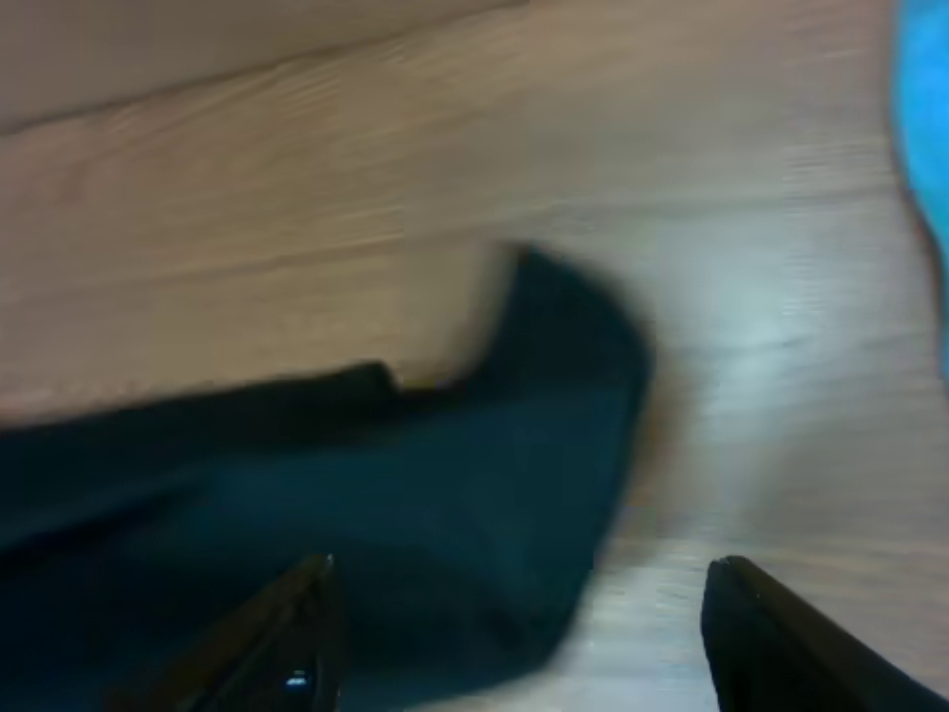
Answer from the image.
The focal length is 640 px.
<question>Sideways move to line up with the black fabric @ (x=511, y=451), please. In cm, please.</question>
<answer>left: 1.0 cm</answer>
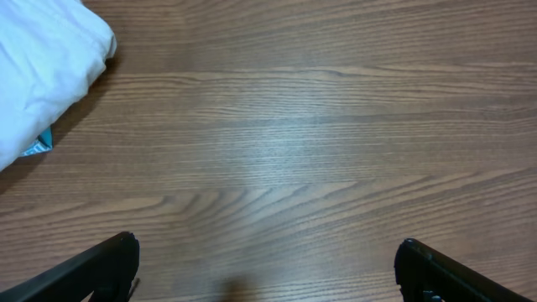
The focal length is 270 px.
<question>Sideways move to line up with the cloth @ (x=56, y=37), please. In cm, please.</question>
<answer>left: 21.2 cm</answer>
